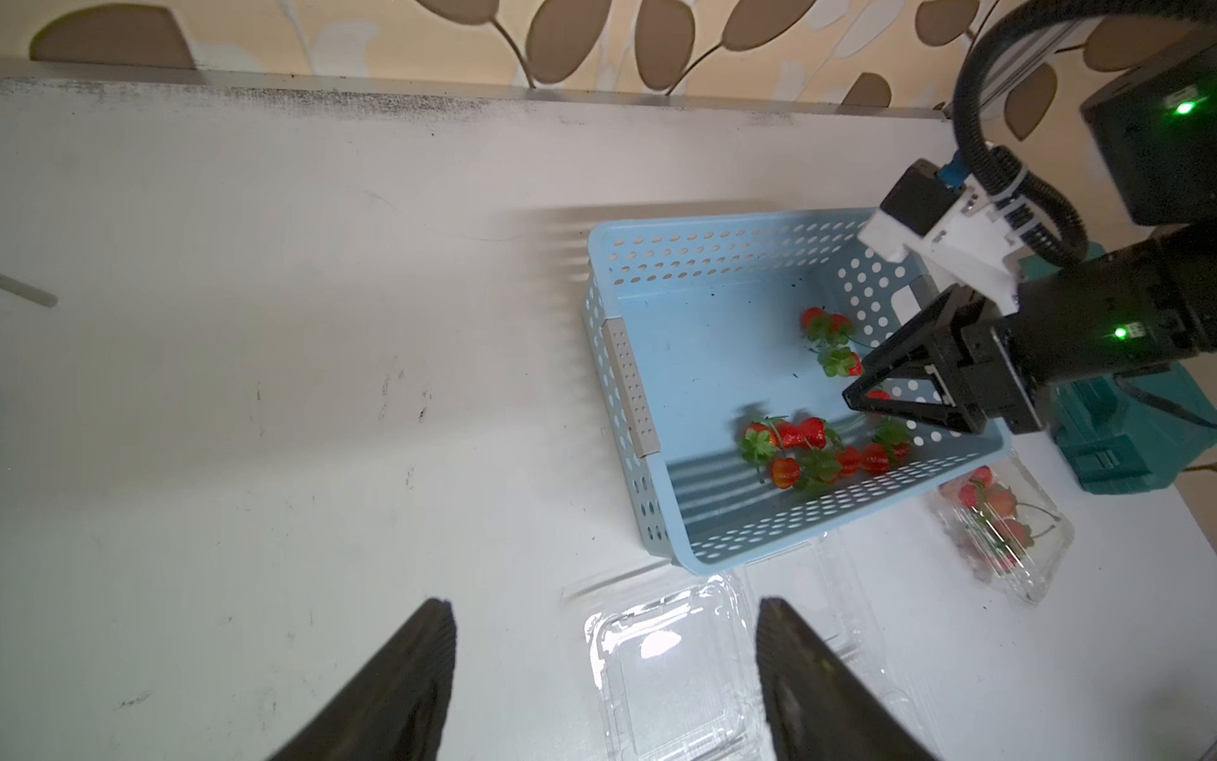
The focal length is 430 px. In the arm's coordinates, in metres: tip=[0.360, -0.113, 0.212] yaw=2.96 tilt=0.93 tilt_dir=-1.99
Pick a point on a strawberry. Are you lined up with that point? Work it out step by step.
Strawberry: pixel (783, 468)
Going straight down, the gripper lands at: (515, 594)
Offset right in the image: about 0.200 m
Offset up in the image: about 0.081 m
Image right, in the arm's axes = (cos(yaw), sin(yaw)) = (cos(2.96), sin(2.96)) = (-0.984, 0.181)
Image up, in the arm's axes = (-sin(yaw), cos(yaw)) = (-0.181, -0.984)
Move = offset right * image right + offset up * image up = 0.200 * (-0.984, 0.181) + 0.081 * (-0.181, -0.984) = (-0.211, -0.044) m
Goal = tip + move = (0.360, -0.113) + (-0.211, -0.044) = (0.149, -0.157) m
Distance to move = sqrt((-0.211)^2 + (-0.044)^2) = 0.216 m
Lined up (within 0.02 m)? 0.216 >= 0.02, so no
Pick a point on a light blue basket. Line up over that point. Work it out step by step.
Light blue basket: pixel (703, 289)
Going straight down, the gripper lands at: (515, 594)
Offset right in the image: about 0.151 m
Offset up in the image: about 0.235 m
Image right, in the arm's axes = (cos(yaw), sin(yaw)) = (cos(2.96), sin(2.96)) = (-0.984, 0.181)
Image up, in the arm's axes = (-sin(yaw), cos(yaw)) = (-0.181, -0.984)
Move = offset right * image right + offset up * image up = 0.151 * (-0.984, 0.181) + 0.235 * (-0.181, -0.984) = (-0.191, -0.204) m
Goal = tip + move = (0.360, -0.113) + (-0.191, -0.204) = (0.169, -0.317) m
Distance to move = sqrt((-0.191)^2 + (-0.204)^2) = 0.279 m
Already lined up (within 0.02 m)? 0.279 >= 0.02, so no
